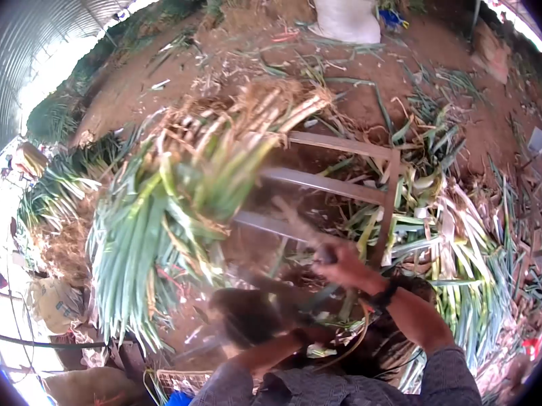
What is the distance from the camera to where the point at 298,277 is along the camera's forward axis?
83.3cm

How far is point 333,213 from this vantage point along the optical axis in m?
0.90

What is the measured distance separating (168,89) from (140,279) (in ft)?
5.86

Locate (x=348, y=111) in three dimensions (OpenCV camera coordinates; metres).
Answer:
(0.439, -0.512, 1.038)

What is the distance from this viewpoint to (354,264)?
35.8 centimetres

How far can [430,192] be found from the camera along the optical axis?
2.245ft

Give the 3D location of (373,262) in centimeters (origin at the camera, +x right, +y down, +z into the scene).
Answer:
(29.3, 17.3, 52.4)

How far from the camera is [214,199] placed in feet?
1.96

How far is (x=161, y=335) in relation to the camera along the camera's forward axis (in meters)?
0.88

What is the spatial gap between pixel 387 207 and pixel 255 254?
59.5 centimetres

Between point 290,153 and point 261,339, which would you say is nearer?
point 261,339

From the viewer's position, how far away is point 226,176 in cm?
61.2

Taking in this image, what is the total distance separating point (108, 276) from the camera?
0.47 metres

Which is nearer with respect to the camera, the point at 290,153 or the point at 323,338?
the point at 323,338

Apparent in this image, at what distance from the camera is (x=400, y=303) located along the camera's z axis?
0.30 m

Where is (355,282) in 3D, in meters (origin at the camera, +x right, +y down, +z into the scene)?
(0.159, 0.151, 0.350)

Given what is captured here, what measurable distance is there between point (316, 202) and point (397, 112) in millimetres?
730

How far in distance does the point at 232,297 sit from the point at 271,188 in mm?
576

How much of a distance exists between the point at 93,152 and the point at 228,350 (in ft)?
6.22

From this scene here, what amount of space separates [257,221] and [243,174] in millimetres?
160
